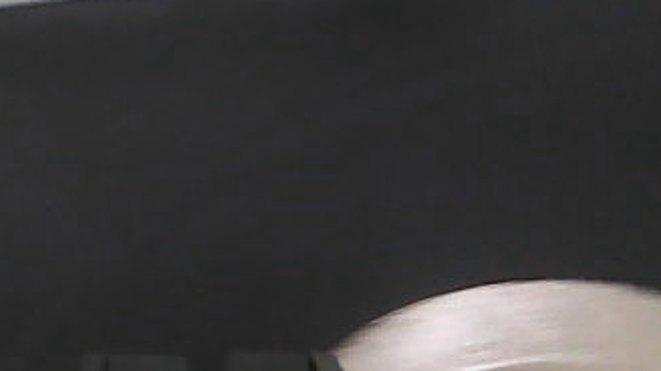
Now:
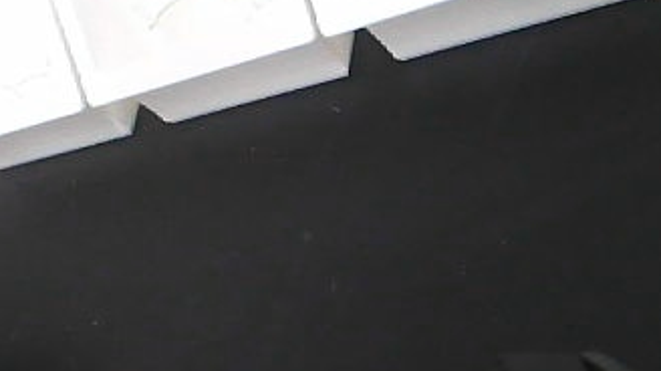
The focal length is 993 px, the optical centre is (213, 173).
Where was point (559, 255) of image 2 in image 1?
[337, 161]
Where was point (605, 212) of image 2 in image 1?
[378, 129]
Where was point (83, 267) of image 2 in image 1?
out of view
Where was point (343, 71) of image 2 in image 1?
out of view
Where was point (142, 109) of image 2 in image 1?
out of view
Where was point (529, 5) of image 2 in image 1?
out of view
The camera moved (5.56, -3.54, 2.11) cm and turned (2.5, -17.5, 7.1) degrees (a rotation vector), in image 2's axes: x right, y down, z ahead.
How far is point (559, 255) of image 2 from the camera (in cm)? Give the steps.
Match in image 1: (337, 161)
Lens distortion: small
With the camera's turn undone = (337, 161) rotated by (-2.5, 17.5, -7.1) degrees = (667, 169)
Shift in x = 667 - 559 = 108 px
Pixels from centre = 667 - 213 = 454 px
Depth = (focal length · move right - pixels from centre · move ahead) / shift = (993 · 5.56 - 454 · 2.11) / 108 = (5521.08 - 957.94) / 108 = 4563.14 / 108 = 42.3 cm
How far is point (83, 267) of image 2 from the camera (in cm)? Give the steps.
Match in image 1: out of view, so can't triangulate
Depth by eye ≈ 58.9 cm
